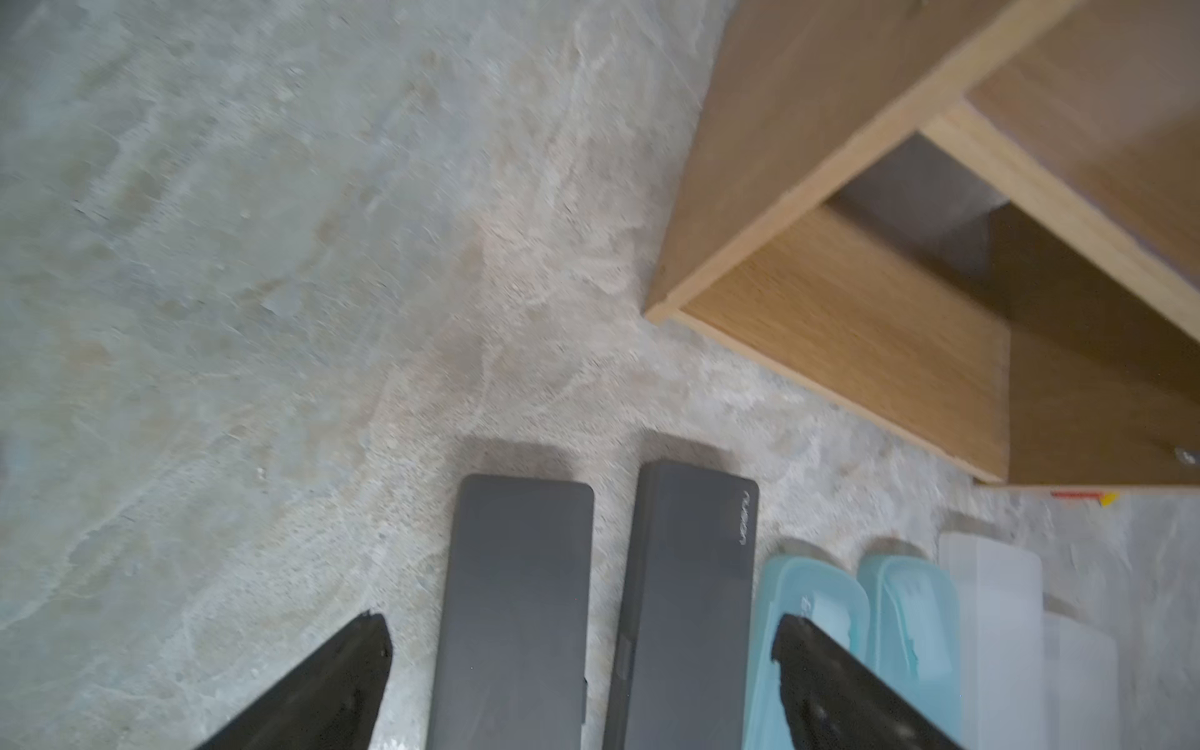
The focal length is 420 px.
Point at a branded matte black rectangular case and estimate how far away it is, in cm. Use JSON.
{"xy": [677, 694], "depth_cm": 21.3}
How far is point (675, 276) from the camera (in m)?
0.24
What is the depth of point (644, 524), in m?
0.23
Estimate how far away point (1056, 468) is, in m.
0.29
